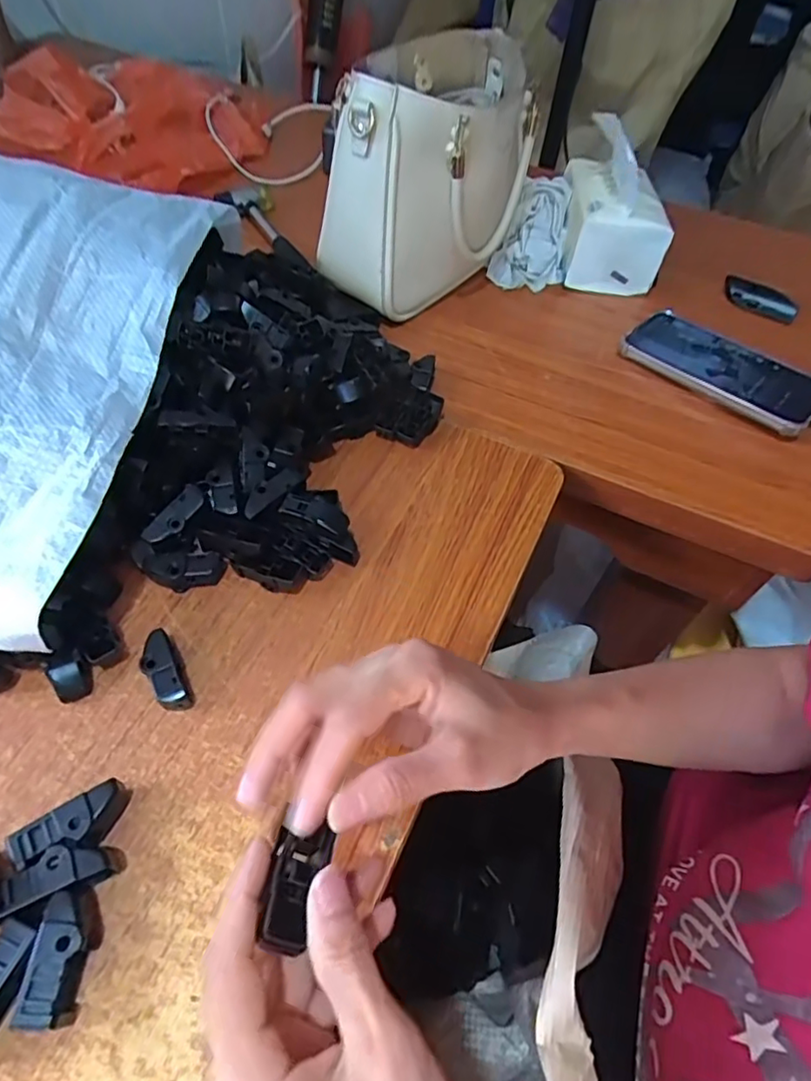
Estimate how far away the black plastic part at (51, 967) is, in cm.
25.7
